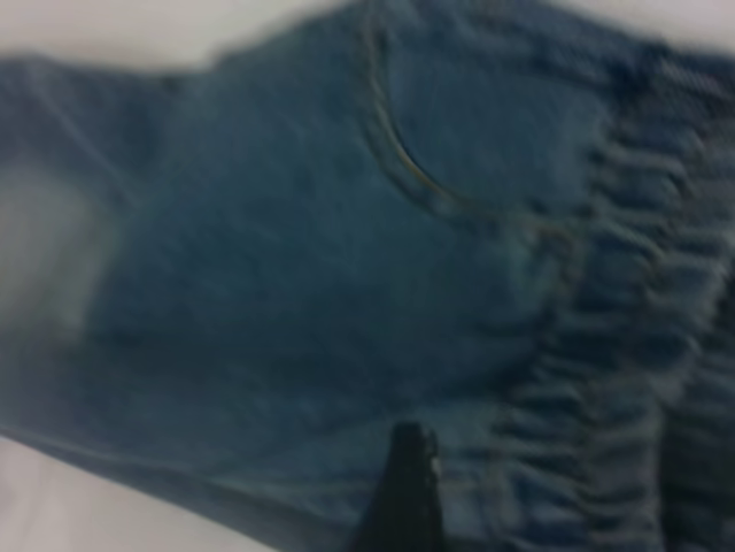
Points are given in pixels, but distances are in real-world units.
The vector from pixel (x=635, y=22) to pixel (x=610, y=30) has a length of 1.0 centimetres.
Pixel (x=610, y=30) appears at a camera distance of 26.8 centimetres.
The scene depth at pixel (x=713, y=48) is 24.6 centimetres.
The range from the camera to pixel (x=680, y=45) is 25.2 centimetres.
Judging by eye, pixel (x=635, y=22) is 26.0 centimetres from the camera.
The vector from pixel (x=364, y=491) to pixel (x=680, y=45) has a length of 20.6 centimetres.
The camera is separated from pixel (x=364, y=491) by 28.4 centimetres.
